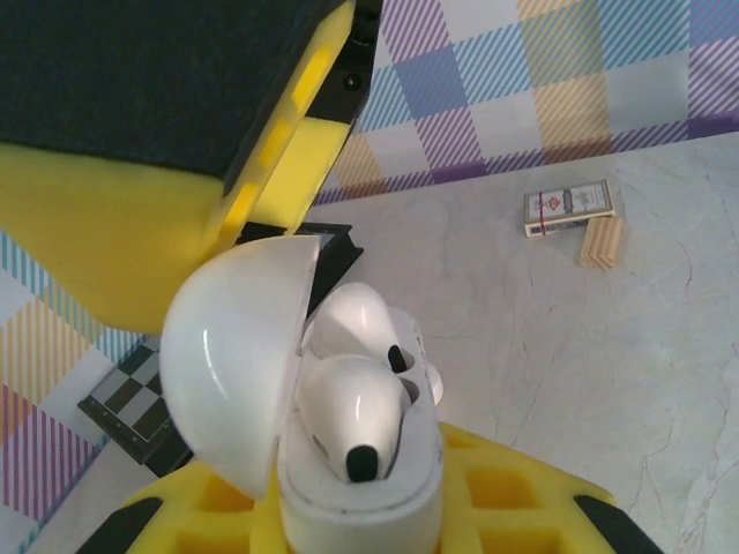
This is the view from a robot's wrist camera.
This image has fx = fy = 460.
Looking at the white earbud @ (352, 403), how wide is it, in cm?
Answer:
About 1.4cm
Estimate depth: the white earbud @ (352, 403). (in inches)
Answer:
About 2.2in
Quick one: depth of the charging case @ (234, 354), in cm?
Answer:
About 5.2cm
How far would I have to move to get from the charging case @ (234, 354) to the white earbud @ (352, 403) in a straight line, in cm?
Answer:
About 1.5cm
